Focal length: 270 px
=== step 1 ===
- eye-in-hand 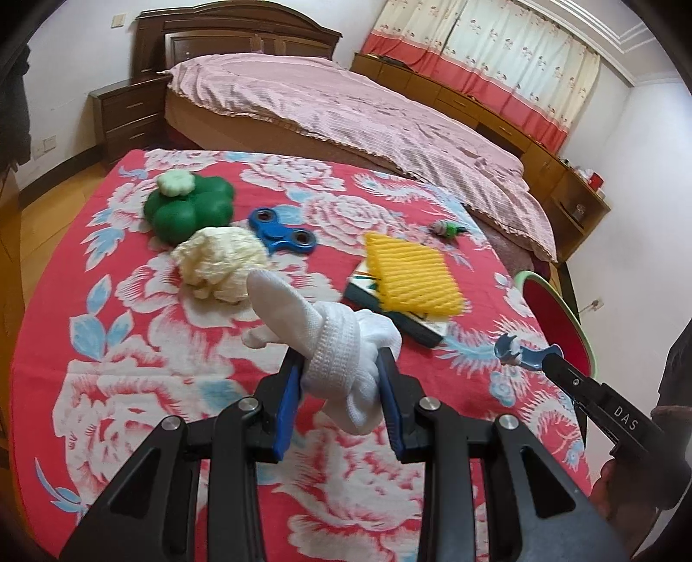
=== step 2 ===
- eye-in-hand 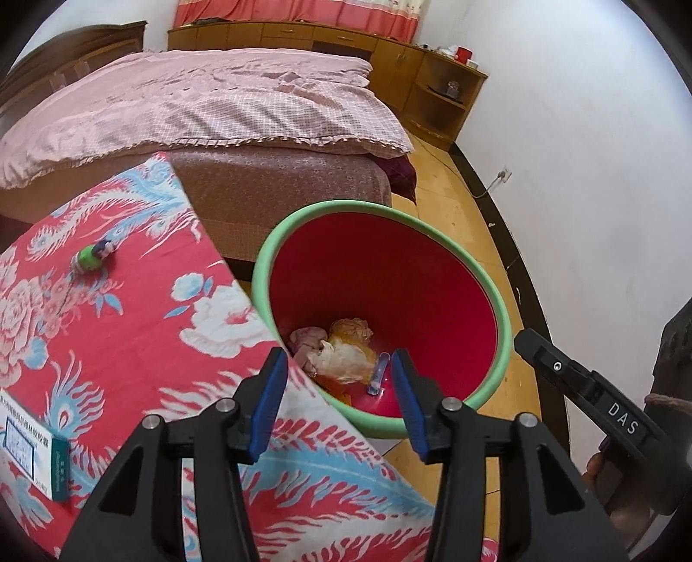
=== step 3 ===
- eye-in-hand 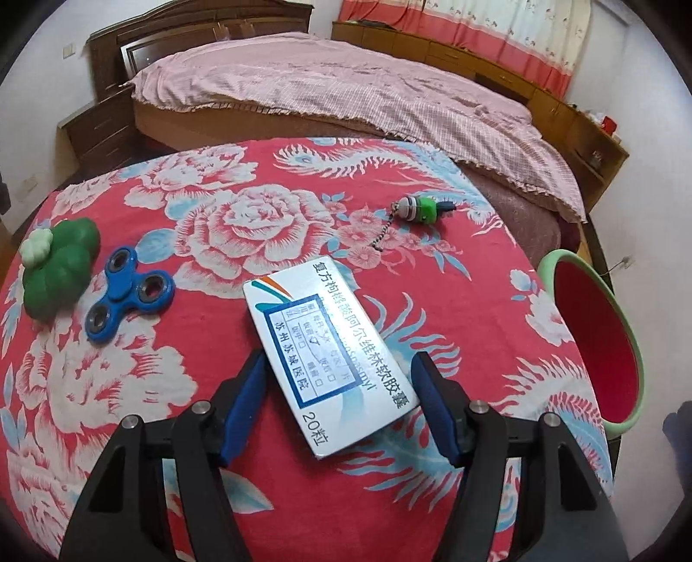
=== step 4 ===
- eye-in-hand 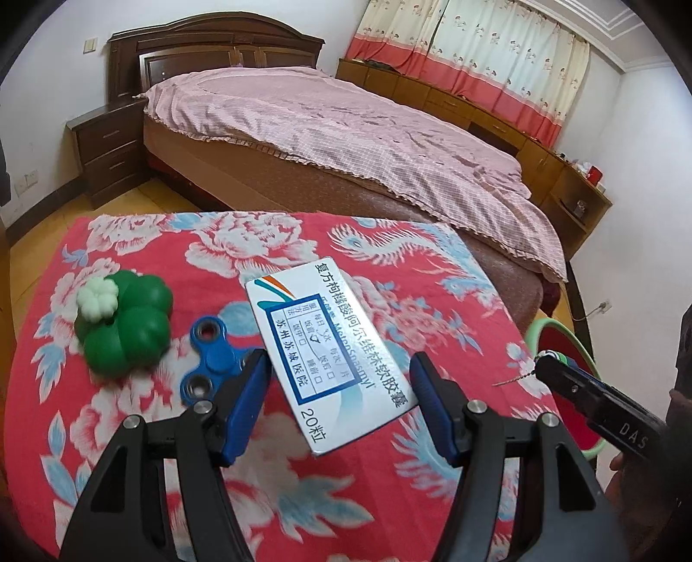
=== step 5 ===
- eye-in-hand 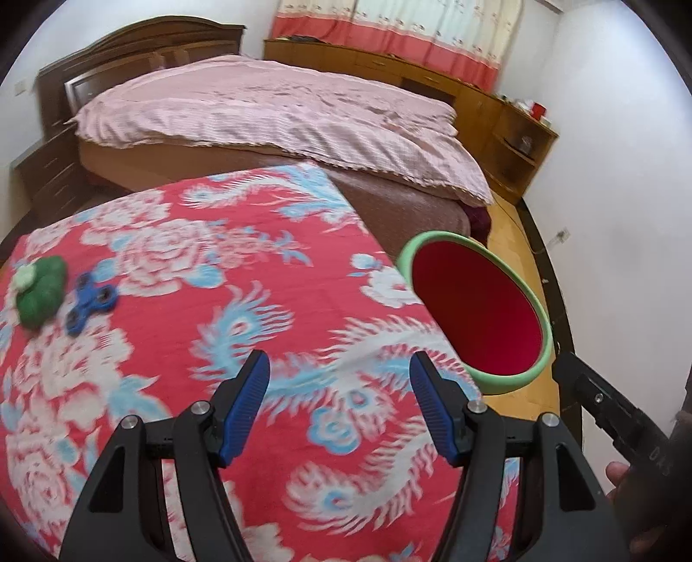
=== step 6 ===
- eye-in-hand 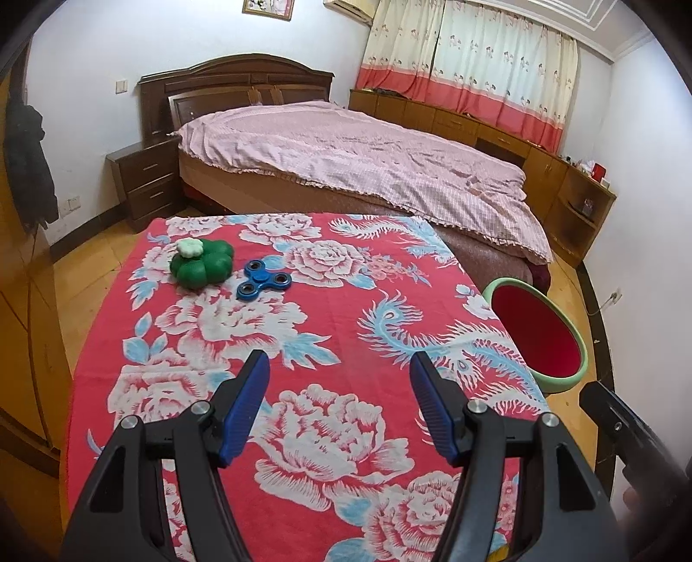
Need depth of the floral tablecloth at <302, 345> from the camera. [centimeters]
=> 27.4 cm
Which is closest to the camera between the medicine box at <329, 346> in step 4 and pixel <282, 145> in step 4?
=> the medicine box at <329, 346> in step 4
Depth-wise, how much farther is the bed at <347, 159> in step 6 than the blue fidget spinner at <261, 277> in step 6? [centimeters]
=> 61.3 cm
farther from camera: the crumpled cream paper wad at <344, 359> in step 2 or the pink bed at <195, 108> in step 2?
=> the pink bed
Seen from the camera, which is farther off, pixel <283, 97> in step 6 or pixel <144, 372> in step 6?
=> pixel <283, 97> in step 6
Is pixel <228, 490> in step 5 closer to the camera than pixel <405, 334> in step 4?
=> yes
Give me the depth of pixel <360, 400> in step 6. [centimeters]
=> 23.5 cm
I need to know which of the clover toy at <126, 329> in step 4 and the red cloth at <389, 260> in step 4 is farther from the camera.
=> the red cloth
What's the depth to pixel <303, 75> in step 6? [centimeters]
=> 200.3 cm
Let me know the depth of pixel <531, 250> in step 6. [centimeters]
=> 63.1 cm
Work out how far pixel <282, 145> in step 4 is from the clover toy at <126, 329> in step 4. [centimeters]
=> 71.3 cm
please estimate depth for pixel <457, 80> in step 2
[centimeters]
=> 158.1 cm
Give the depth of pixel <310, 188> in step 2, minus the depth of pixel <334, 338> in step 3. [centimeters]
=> 40.4 cm
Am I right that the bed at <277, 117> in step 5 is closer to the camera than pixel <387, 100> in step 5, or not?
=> yes
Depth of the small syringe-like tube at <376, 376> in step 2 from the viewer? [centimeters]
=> 40.4 cm
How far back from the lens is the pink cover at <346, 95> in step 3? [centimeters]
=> 56.5 cm
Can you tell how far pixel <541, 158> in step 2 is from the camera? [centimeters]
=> 94.2 cm
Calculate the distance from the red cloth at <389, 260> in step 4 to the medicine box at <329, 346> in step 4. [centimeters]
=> 20.3 cm
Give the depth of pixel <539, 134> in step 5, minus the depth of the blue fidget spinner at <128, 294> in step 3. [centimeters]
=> 140.8 cm
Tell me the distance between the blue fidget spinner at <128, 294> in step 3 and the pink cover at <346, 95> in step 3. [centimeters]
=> 68.3 cm
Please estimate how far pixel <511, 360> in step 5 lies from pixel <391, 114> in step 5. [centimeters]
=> 89.2 cm
